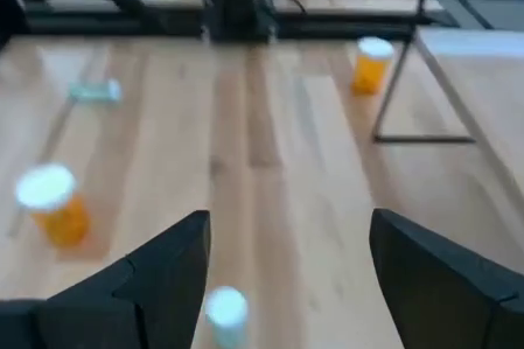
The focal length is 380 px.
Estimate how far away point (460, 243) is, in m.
0.370
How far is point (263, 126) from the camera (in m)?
0.476
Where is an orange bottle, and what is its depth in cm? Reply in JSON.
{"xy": [371, 63], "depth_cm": 49.7}
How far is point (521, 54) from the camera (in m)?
0.337
